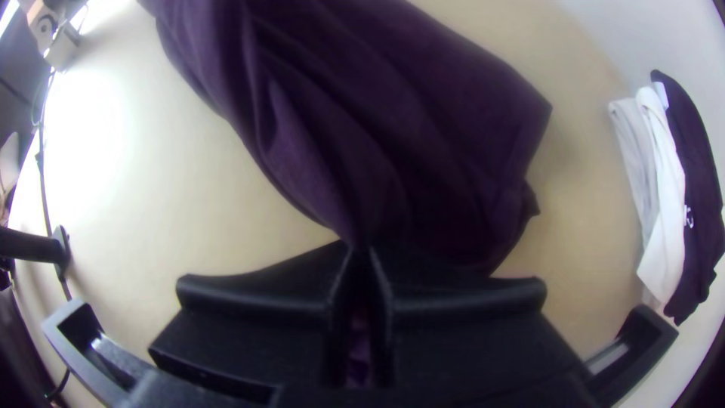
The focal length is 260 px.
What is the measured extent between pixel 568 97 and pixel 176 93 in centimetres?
37.2

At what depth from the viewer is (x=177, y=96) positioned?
16.6 centimetres

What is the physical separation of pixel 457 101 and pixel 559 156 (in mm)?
116

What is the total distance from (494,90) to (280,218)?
0.169 meters

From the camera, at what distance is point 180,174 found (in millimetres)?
150

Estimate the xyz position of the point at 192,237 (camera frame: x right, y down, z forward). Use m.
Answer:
(-0.113, 0.043, 0.141)

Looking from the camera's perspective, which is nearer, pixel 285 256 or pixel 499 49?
pixel 285 256

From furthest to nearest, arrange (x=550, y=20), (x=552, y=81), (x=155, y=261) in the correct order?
(x=550, y=20)
(x=552, y=81)
(x=155, y=261)

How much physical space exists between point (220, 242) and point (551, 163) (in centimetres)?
25.7

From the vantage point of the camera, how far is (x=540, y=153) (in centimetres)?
17.8

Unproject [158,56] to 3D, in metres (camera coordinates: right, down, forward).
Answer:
(-0.202, -0.115, 0.176)

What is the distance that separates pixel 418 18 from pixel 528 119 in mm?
125

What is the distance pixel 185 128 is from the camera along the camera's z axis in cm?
15.9

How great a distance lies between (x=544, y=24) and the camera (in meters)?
0.234

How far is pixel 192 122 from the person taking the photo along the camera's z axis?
0.529 feet

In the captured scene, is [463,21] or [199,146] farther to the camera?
[463,21]

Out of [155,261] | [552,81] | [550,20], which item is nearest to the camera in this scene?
[155,261]

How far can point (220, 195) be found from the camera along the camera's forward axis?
0.492 ft

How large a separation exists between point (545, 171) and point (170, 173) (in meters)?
0.290

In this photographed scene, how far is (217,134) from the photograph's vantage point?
0.161 m

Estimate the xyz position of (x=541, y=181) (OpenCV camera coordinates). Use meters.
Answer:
(0.142, 0.007, 0.172)

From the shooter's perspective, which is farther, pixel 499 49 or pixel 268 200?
pixel 499 49

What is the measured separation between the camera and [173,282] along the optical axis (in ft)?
0.428
